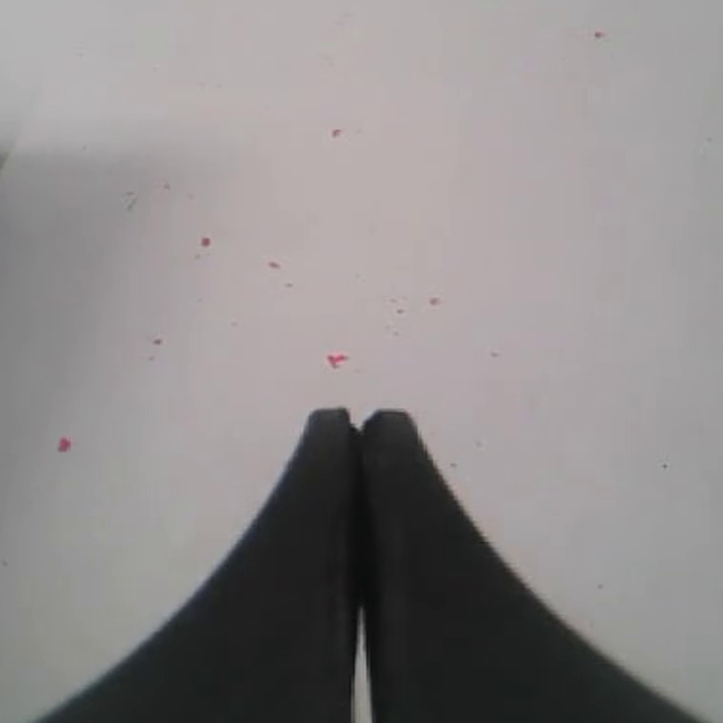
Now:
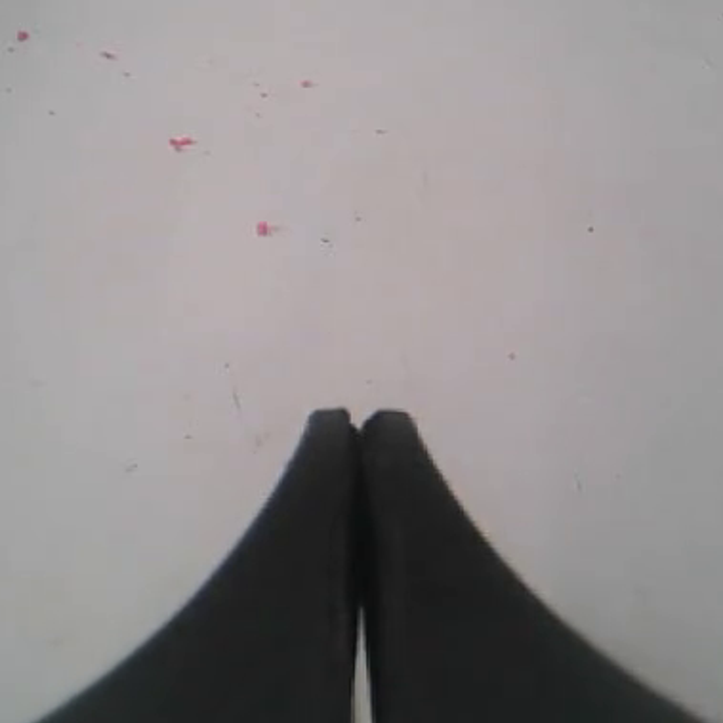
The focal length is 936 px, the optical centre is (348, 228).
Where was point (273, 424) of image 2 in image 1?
hidden
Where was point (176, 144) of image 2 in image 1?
[332, 360]
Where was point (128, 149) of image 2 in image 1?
[297, 365]
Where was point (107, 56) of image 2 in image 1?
[273, 265]
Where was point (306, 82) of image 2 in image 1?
[433, 300]
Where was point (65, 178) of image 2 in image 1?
[251, 392]
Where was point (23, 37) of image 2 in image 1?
[206, 243]
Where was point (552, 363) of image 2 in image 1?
[630, 597]
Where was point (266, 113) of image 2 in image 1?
[402, 332]
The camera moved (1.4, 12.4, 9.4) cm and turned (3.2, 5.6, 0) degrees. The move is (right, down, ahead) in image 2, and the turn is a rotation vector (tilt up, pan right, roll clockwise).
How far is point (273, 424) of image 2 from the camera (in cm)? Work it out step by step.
Match in image 1: hidden, so can't triangulate
Depth ≈ 26.6 cm
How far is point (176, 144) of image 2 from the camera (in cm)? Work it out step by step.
Match in image 1: (332, 360)
Lens distortion: small
Corrected for the turn = (332, 360) rotated by (-3.2, -5.6, 0) degrees = (239, 415)
Shift in y = 415 − 144 = 271 px
Pixels from centre = 415 − 228 = 187 px
Depth = (focal length × move down − pixels from centre × move ahead) ÷ shift = (936 × 12.4 − 187 × 9.4) ÷ 271 = (11606.4 − 1757.8) ÷ 271 = 9848.6 ÷ 271 = 36.3 cm
